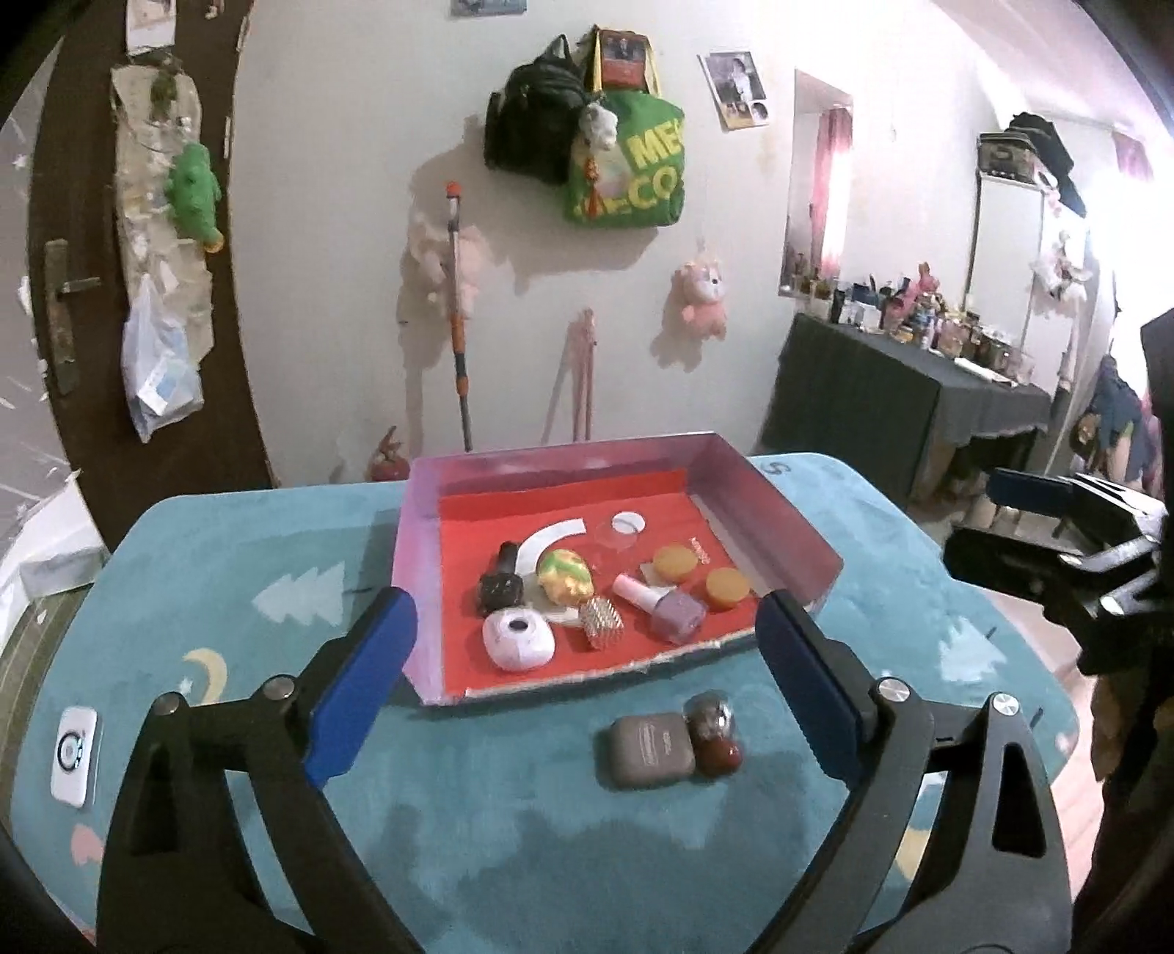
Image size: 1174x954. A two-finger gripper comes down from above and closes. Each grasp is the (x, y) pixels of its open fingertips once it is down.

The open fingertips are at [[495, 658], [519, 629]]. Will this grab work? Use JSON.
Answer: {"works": false, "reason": "too_narrow"}

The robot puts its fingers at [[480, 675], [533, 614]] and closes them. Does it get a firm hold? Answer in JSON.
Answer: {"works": true}

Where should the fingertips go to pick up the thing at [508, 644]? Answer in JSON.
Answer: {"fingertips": [[470, 653], [567, 645]]}

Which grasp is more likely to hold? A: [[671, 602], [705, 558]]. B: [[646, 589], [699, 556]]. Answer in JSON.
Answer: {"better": "B", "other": "blocked"}

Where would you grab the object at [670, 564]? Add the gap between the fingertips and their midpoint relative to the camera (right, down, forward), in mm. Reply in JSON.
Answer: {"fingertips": [[650, 558], [695, 585]], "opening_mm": 48, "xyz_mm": [76, 88, 377]}

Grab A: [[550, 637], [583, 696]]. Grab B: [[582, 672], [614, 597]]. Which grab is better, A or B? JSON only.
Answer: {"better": "B", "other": "misses"}

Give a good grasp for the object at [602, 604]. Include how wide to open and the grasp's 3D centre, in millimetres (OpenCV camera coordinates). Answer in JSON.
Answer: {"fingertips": [[569, 639], [629, 623]], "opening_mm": 48, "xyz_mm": [12, 119, 318]}

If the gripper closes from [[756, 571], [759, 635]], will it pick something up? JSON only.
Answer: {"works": false, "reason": "misses"}

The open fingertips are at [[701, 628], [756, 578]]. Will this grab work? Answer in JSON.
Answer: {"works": false, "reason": "blocked"}

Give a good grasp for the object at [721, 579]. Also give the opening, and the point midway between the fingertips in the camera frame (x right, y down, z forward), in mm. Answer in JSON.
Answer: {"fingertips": [[694, 589], [754, 603]], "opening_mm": 52, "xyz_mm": [117, 105, 352]}

